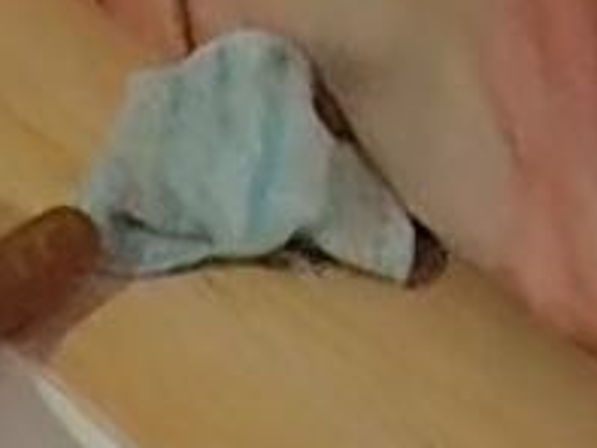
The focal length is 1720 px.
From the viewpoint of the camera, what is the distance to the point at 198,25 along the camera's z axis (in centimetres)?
73.9

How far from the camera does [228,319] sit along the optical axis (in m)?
0.625

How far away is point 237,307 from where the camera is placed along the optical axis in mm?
633

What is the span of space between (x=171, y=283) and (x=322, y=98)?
4.35 inches

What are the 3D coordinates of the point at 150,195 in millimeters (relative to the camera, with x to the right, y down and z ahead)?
(-57, -11, 663)

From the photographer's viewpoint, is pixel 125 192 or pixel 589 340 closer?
pixel 589 340

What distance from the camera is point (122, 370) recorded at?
1.977 ft

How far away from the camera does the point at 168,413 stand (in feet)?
1.933

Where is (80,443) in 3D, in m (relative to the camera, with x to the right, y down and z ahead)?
(-0.072, 0.073, 0.575)

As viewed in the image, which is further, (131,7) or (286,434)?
(131,7)

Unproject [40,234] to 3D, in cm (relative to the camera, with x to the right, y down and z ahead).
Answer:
(-9.2, 0.4, 61.7)

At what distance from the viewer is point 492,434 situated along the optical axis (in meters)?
0.593

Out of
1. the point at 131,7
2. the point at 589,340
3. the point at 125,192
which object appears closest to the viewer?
the point at 589,340

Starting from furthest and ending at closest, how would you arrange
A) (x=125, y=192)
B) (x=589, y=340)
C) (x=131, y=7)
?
1. (x=131, y=7)
2. (x=125, y=192)
3. (x=589, y=340)

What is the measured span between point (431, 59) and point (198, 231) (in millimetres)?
112

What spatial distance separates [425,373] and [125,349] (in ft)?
0.352

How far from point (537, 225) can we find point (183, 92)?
17.6 centimetres

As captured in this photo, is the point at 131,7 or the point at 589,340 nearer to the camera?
the point at 589,340

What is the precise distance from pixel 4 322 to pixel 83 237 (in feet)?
0.160

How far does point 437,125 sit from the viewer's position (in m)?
0.637

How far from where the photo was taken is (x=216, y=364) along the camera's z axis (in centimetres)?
60.8

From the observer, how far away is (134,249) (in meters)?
0.657

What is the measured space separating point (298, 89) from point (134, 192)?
0.074m
